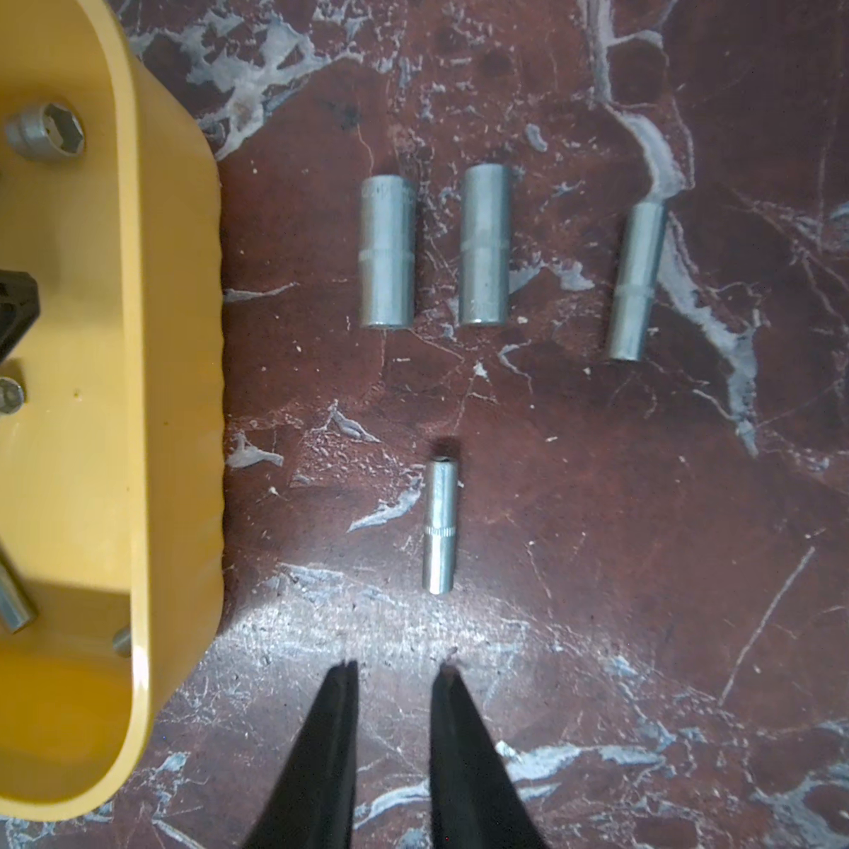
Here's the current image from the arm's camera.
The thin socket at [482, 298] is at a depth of 0.160 metres.
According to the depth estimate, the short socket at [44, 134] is 0.185 metres from the camera.
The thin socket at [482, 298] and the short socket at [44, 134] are 0.179 metres apart.
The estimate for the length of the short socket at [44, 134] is 0.030 metres.
